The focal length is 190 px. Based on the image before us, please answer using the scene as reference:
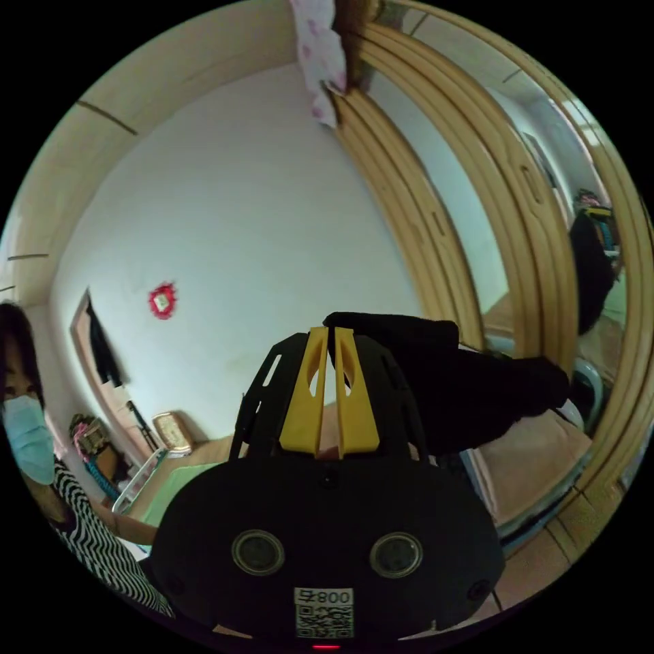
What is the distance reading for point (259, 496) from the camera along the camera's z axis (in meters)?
0.039

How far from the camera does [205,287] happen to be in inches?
42.25

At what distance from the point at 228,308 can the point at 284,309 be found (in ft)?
1.193

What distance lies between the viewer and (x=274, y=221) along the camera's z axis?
40.28 inches

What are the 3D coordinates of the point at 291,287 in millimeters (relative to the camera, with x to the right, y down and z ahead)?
(-224, -272, 1123)

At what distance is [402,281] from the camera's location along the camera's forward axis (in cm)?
116.2

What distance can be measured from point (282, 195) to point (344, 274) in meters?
0.633

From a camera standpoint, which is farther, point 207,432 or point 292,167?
point 207,432

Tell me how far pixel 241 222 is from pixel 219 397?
122.2 cm

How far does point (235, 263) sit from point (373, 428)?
1.242 metres

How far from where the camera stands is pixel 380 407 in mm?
71

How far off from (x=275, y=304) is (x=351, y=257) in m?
0.543

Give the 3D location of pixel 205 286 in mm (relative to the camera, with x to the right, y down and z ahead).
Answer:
(-790, -296, 1072)

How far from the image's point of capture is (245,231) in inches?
40.19

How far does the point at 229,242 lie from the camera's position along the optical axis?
102.7 centimetres

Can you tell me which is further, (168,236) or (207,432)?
(207,432)

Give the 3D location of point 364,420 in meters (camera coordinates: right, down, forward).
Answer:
(0.014, 0.033, 0.067)

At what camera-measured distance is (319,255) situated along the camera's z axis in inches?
43.04

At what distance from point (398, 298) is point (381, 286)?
5.29 inches

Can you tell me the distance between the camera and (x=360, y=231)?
3.539ft
